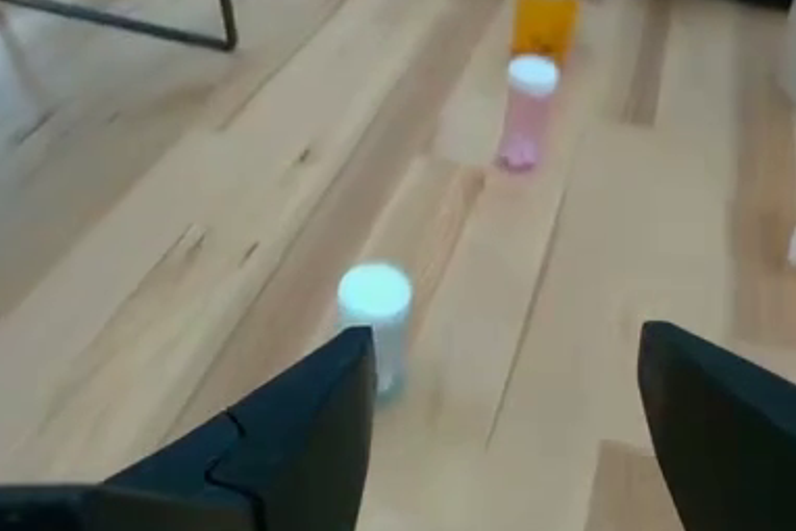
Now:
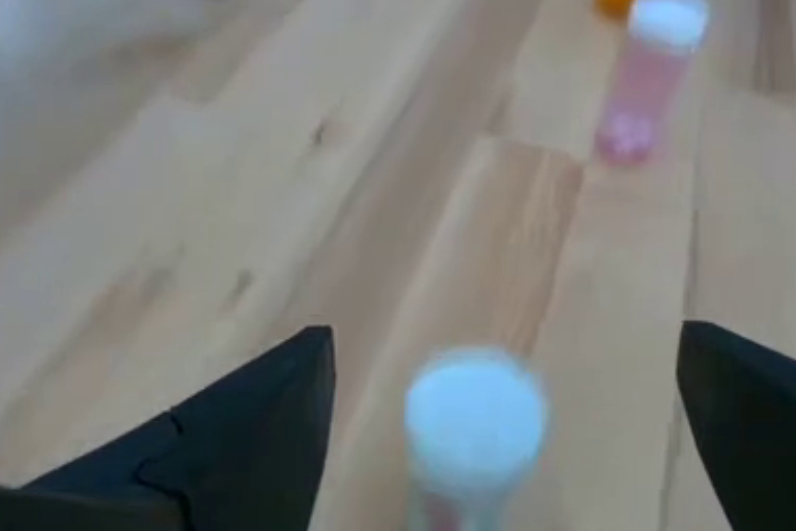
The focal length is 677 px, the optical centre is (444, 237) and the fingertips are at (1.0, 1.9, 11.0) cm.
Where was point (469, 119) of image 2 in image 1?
[410, 143]
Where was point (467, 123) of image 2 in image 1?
[409, 146]
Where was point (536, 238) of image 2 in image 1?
[446, 222]
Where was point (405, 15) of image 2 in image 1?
[369, 69]
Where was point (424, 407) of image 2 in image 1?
[350, 289]
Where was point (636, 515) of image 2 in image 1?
[489, 386]
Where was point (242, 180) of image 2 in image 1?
[249, 186]
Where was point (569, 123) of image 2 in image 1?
[483, 144]
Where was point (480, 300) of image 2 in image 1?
[403, 260]
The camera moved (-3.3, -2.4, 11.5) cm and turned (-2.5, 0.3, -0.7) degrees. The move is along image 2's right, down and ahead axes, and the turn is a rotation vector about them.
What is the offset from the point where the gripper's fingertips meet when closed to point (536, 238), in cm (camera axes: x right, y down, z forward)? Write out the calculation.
Match in image 1: (446, 222)
Lens distortion: small
Without the rotation = (446, 222) rotated by (2.5, -0.3, 0.7) degrees = (443, 192)
Shift in x = 443 − 536 = -93 px
Pixels from centre = 443 − 444 = -1 px
Depth = (focal length × move right − pixels from centre × move ahead) ÷ shift = (677 × (-3.3) − (-1) × 11.5) ÷ (-93) = (-2234.1 − (-11.5)) ÷ (-93) = -2222.6 ÷ (-93) = 23.9 cm
Right of the camera = (x − centre x) × depth ÷ focal length = (536 − 444) × 23.9 ÷ 677 = 3.2 cm
Down from the camera = (y − centre y) × depth ÷ focal length = (238 − 237) × 23.9 ÷ 677 = 0.0 cm
Offset = (right, down, depth) − fingertips = (3.2, 0.0, 23.9) − (1.0, 1.9, 11.0) = (2.2, -1.9, 12.9) cm
Would the fingertips close on that exact spot? no
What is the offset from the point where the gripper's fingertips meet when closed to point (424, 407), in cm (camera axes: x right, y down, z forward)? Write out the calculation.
Match in image 1: (350, 289)
Lens distortion: small
Without the rotation = (350, 289) rotated by (2.5, -0.3, 0.7) degrees = (346, 258)
Shift in y = 258 − 407 = -149 px
Pixels from centre = 258 − 237 = 21 px
Depth = (focal length × move down − pixels from centre × move ahead) ÷ shift = (677 × (-2.4) − 21 × 11.5) ÷ (-149) = (-1624.8 − 241.5) ÷ (-149) = -1866.3 ÷ (-149) = 12.5 cm
Right of the camera = (x − centre x) × depth ÷ focal length = (424 − 444) × 12.5 ÷ 677 = -0.4 cm
Down from the camera = (y − centre y) × depth ÷ focal length = (407 − 237) × 12.5 ÷ 677 = 3.1 cm
Offset = (right, down, depth) − fingertips = (-0.4, 3.1, 12.5) − (1.0, 1.9, 11.0) = (-1.4, 1.2, 1.5) cm
Would the fingertips close on that exact spot? maybe
